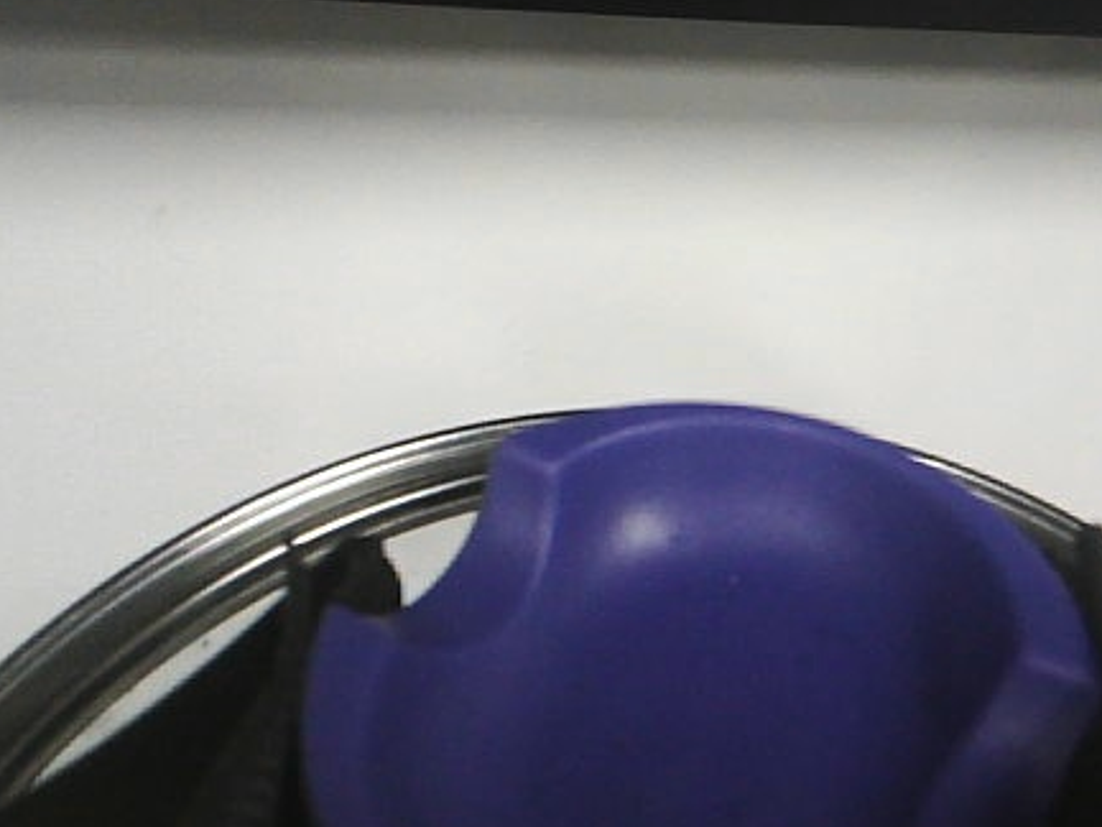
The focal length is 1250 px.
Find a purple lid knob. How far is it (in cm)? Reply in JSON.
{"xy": [738, 677], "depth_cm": 11.0}
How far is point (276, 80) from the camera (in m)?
0.357
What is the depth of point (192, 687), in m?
0.084
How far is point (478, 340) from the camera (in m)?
0.403
